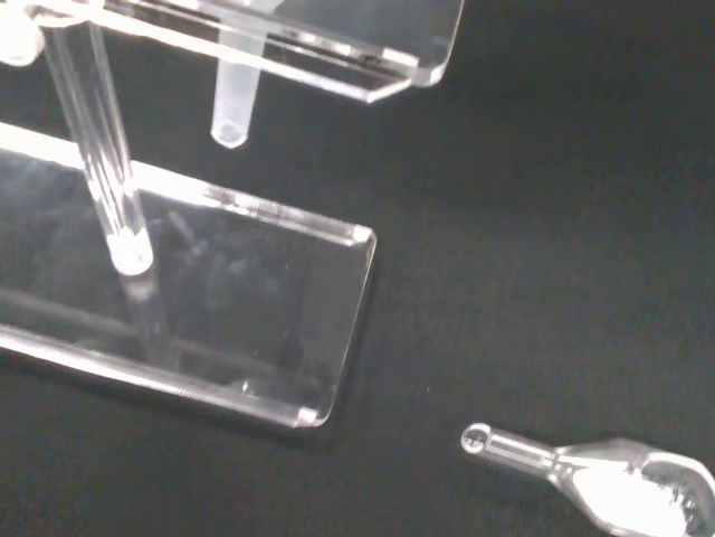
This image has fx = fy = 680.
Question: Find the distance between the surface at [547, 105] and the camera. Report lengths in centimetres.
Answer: 39.4 centimetres.

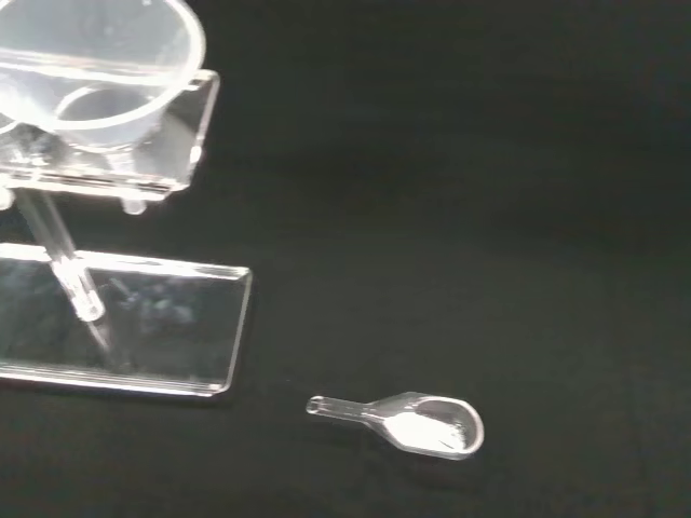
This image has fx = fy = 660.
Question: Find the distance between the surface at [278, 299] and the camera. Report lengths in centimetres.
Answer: 46.2 centimetres.

